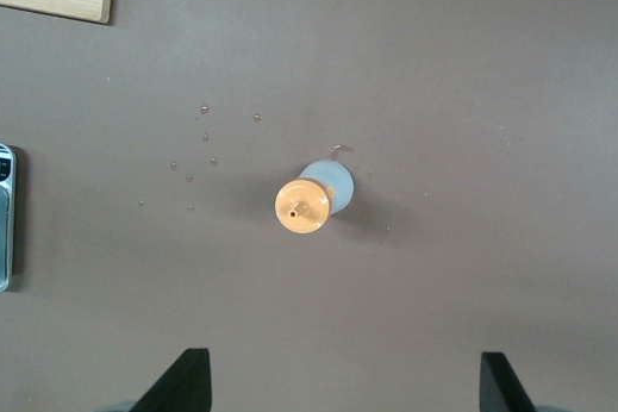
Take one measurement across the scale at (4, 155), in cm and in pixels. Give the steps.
True size ≈ 19.2 cm
Edges: (5, 147), (5, 288)
Size in pixels = 288 - 147 = 141 px
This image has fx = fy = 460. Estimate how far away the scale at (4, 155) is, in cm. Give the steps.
Distance from the camera = focal length · true size / size in pixels = 460 · 19.2 / 141 = 62.6 cm
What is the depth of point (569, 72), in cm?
57.5
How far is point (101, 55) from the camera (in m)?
0.592
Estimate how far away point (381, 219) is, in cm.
60.9
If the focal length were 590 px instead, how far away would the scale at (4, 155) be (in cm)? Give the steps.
Distance from the camera = focal length · true size / size in pixels = 590 · 19.2 / 141 = 80.3 cm
